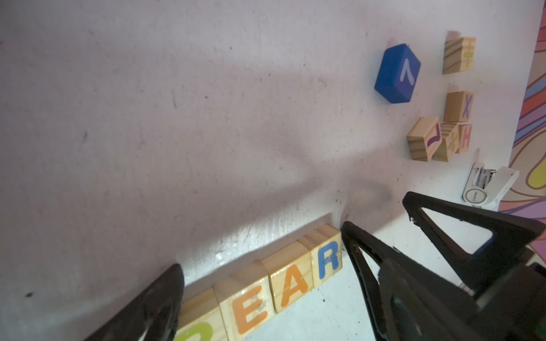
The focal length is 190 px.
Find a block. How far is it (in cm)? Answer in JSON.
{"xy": [401, 64], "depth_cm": 14.0}
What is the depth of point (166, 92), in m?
0.08
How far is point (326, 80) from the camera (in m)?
0.12
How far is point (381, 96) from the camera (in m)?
0.16
